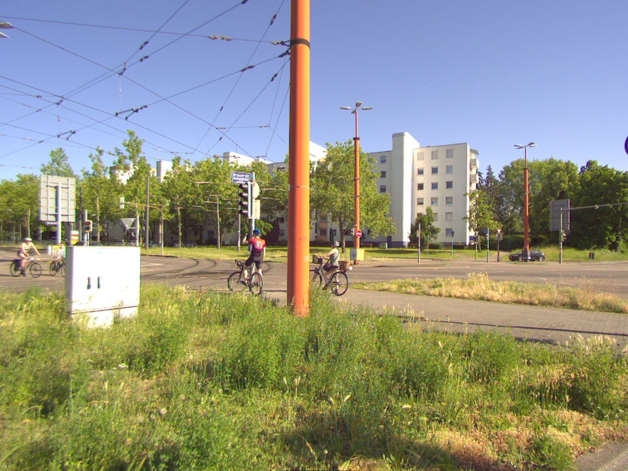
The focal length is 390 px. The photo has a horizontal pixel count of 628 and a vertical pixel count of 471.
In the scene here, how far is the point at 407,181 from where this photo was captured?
71796mm

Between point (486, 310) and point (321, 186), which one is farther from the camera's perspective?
point (321, 186)

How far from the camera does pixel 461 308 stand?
8.99 metres

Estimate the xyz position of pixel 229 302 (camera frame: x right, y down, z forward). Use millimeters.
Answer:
(-1682, 1283, 7767)

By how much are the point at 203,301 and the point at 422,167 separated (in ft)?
230

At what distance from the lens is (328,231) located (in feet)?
256

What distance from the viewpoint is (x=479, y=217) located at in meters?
58.0

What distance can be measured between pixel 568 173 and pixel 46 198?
83.8 metres

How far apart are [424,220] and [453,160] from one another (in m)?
17.5

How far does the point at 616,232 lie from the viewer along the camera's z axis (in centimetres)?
5847

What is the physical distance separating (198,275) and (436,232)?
5960cm

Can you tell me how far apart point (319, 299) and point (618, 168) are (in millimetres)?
67455

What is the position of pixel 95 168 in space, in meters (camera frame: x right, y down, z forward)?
(-28.07, -8.22, 50.25)

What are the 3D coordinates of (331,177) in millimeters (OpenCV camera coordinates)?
(2531, -8148, 56262)

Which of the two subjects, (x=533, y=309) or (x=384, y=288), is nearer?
(x=533, y=309)

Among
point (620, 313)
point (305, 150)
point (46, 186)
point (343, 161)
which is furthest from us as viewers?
point (343, 161)

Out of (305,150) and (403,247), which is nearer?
(305,150)

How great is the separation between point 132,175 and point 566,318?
155ft

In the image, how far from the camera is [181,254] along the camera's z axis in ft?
128

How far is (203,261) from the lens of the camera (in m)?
30.3

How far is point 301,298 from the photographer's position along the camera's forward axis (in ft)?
25.0

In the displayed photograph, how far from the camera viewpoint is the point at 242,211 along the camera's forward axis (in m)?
12.9

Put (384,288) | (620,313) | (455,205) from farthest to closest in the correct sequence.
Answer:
(455,205) → (384,288) → (620,313)
